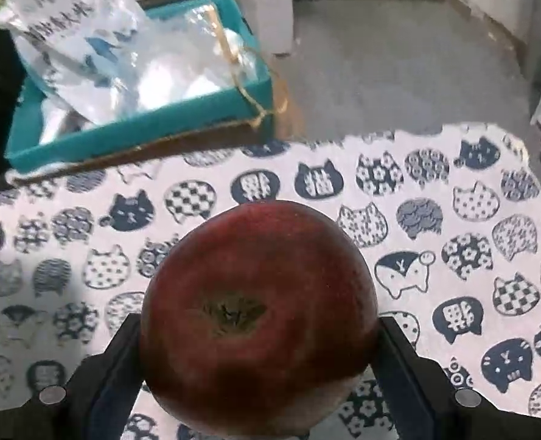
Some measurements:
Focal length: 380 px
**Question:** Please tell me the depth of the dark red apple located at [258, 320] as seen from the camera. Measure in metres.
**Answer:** 0.086 m

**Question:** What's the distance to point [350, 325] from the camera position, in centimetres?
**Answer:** 9.3 cm

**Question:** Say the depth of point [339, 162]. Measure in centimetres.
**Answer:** 30.5 cm

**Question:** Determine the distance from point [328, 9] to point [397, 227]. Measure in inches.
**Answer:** 53.2 in

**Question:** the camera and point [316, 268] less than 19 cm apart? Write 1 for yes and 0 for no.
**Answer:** 1

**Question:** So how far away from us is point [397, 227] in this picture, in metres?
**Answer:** 0.287 m

